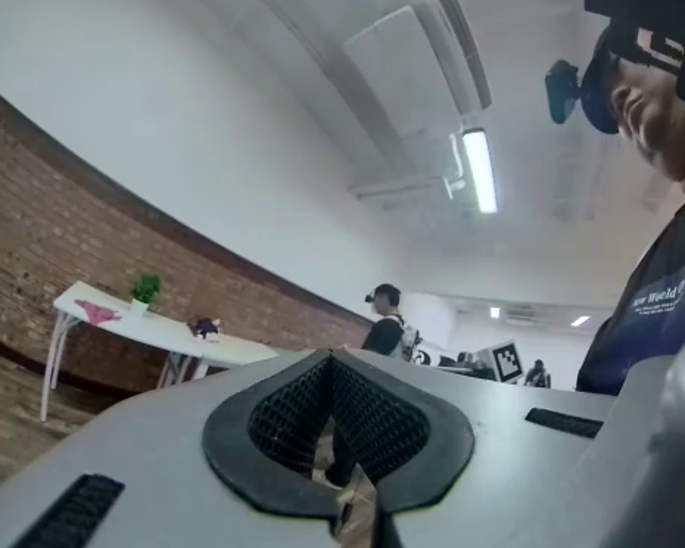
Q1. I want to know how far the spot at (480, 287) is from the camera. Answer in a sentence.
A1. The z-distance from the camera to the spot at (480, 287) is 129.2 in.

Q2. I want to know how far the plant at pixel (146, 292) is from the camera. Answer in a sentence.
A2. The z-distance from the camera to the plant at pixel (146, 292) is 43.0 in.

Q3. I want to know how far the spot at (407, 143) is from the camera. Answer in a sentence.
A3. The z-distance from the camera to the spot at (407, 143) is 85.8 in.

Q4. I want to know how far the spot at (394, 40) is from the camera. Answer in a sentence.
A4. The z-distance from the camera to the spot at (394, 40) is 36.7 in.

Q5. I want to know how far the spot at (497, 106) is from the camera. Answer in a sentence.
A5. The z-distance from the camera to the spot at (497, 106) is 63.1 in.

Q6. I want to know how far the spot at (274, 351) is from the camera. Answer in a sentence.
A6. The z-distance from the camera to the spot at (274, 351) is 81.6 in.

